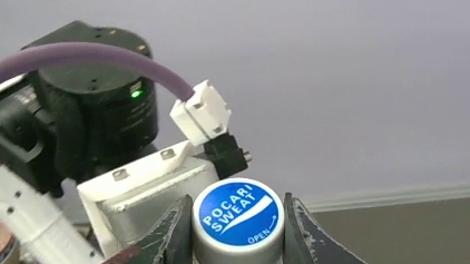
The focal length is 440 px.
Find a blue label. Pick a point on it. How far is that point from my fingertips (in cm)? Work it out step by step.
Where the fingertips would meet: pixel (240, 207), depth ≈ 14.9 cm
Blue label: pixel (241, 214), depth ≈ 12.9 cm
Ahead = object depth - fingertip depth = 12.9 - 14.9 = -2.0 cm
Right of the fingertips ≈ 0.1 cm
Down from the fingertips ≈ -0.1 cm
Distance = √(ahead² + right² + down²) = √((-2.0)² + 0.1² + (-0.1)²) = 2.0 cm
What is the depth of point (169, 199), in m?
0.153
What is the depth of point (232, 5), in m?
0.631
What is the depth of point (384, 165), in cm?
82.1
